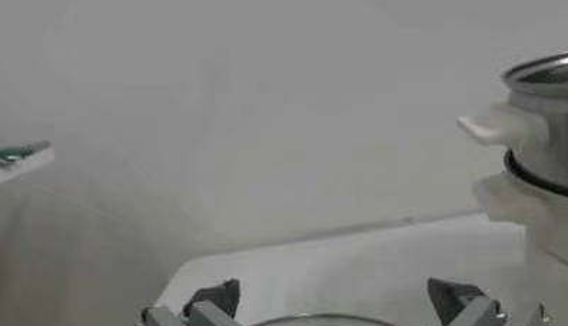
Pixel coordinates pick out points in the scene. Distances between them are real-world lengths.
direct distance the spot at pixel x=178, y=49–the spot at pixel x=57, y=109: 200 millimeters
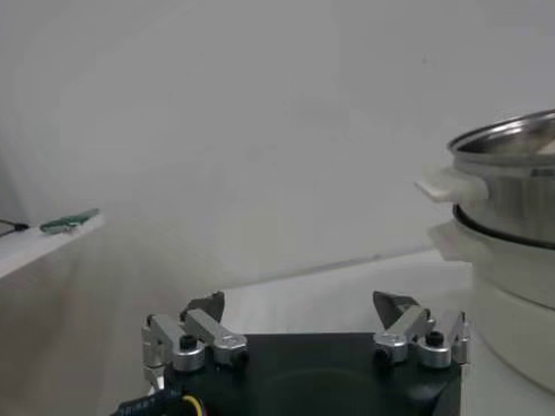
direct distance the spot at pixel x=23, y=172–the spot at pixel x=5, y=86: 156 millimeters
